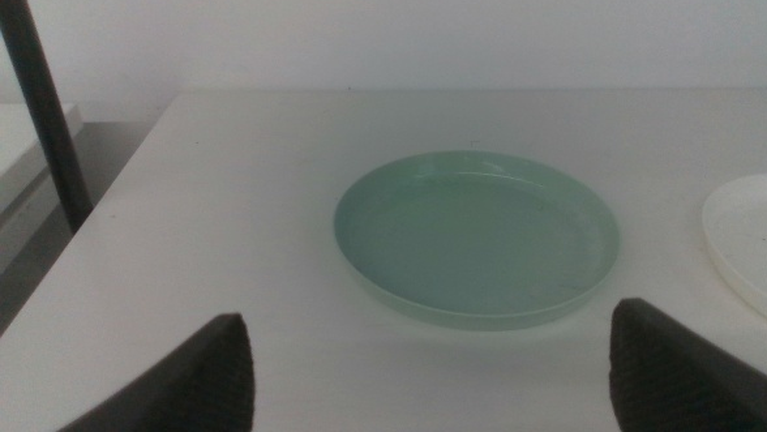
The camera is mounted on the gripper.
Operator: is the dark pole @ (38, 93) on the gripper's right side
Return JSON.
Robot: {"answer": false}
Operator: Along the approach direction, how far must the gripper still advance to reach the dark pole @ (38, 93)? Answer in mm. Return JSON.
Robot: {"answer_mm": 269}
